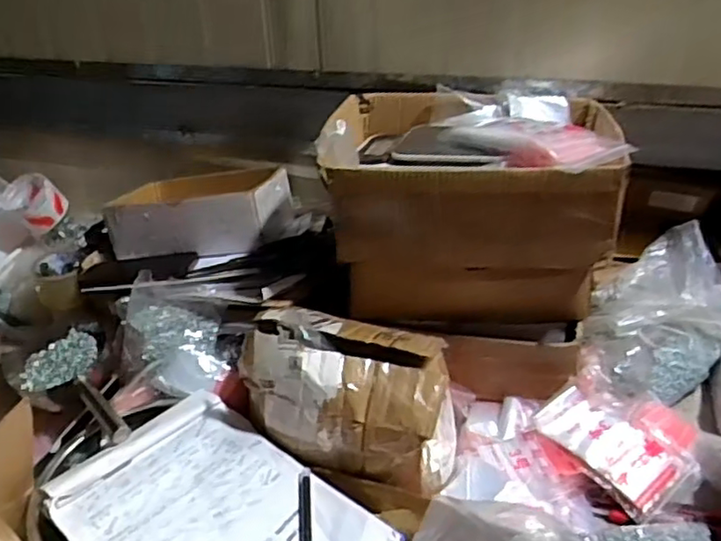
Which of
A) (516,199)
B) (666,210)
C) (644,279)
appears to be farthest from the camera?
(666,210)

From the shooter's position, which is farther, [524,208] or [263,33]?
[263,33]

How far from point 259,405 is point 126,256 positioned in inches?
14.88

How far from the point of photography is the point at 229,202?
0.926 m

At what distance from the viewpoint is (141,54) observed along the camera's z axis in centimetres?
101.5

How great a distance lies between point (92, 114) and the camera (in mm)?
1117

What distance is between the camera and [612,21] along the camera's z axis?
803mm

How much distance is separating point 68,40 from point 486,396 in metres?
0.836

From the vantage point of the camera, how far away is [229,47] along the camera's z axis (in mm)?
971

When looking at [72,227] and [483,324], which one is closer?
[483,324]

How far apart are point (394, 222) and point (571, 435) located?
312 millimetres

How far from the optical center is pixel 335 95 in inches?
38.30

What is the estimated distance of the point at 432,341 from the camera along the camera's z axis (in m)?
0.757

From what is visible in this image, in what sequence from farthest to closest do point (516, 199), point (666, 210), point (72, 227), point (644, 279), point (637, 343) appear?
point (72, 227)
point (666, 210)
point (644, 279)
point (637, 343)
point (516, 199)

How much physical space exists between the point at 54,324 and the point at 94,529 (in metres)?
0.452

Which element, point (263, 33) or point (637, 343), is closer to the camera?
point (637, 343)

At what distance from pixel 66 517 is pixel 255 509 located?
0.603 ft

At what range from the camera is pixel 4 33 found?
3.452ft

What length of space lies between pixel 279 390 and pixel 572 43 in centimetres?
54.7

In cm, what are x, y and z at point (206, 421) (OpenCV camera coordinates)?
(-17.5, 17.2, 74.6)

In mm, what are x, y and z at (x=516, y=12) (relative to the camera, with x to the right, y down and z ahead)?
(194, -322, 840)

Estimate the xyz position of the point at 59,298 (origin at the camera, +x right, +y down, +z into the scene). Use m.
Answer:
(-0.461, 0.043, 0.992)

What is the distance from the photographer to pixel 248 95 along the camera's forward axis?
1.024m
